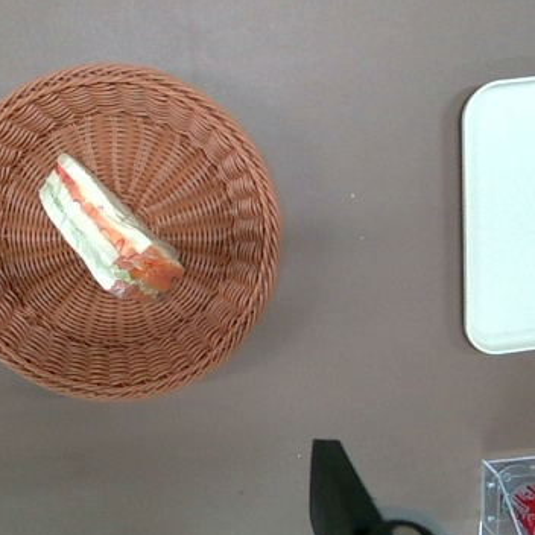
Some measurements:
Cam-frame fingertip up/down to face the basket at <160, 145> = up
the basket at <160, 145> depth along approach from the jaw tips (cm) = 38.8
